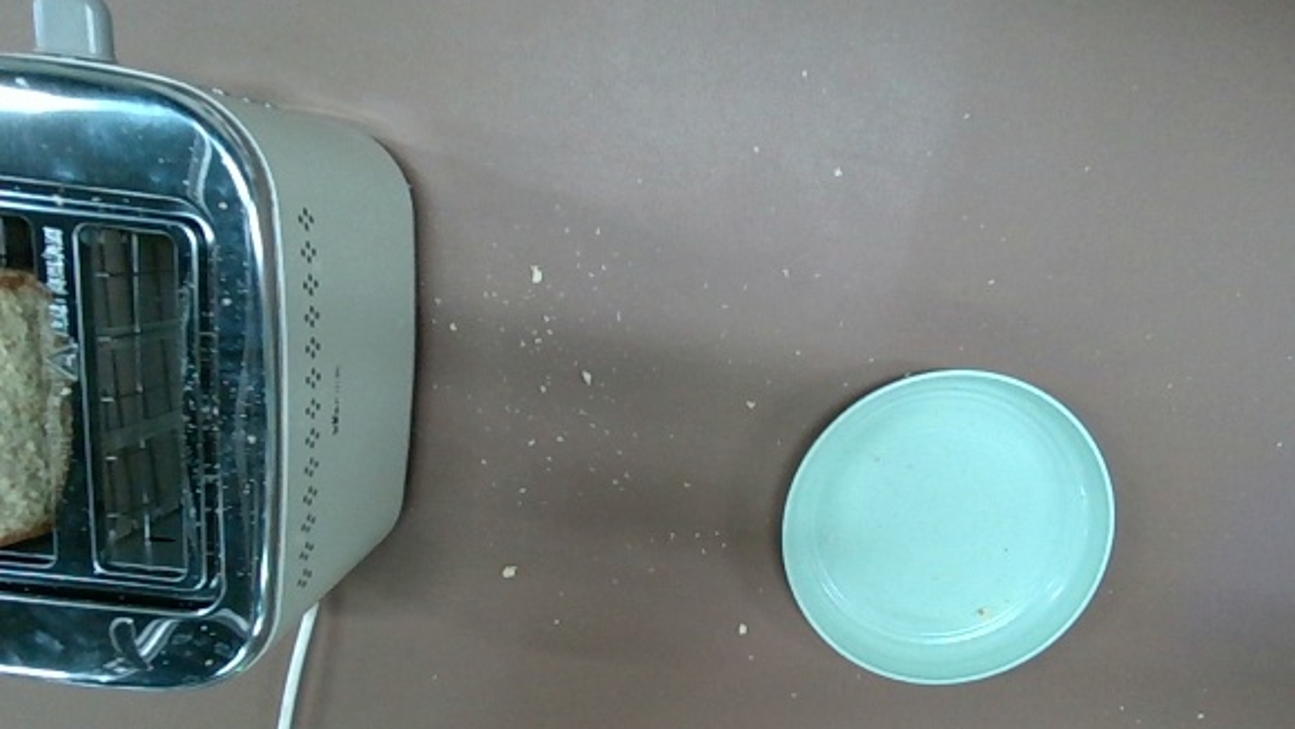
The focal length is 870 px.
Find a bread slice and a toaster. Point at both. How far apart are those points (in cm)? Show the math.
Bread slice: pixel (36, 431), depth: about 33.4 cm
Toaster: pixel (215, 241), depth: about 31.3 cm
Difference in the image plane: about 10.7 cm
Depth difference = 33.4 - 31.3 = 2.1 cm
Straight-line distance = sqrt(difference in the image plane^2 + depth difference^2) = sqrt(10.7^2 + 2.1^2) = 10.9 cm
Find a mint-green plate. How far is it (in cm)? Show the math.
Location: (948, 520)
Opposite edges: (783, 527), (1113, 527)
Span in pixels = 1113 - 783 = 330 px
Physical span: about 19.8 cm
Distance from the camera = focal length * physical span / span in pixels = 870 * 19.8 / 330 = 52.2 cm
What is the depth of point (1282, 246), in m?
0.497
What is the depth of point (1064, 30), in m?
0.468
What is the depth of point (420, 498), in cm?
52.8
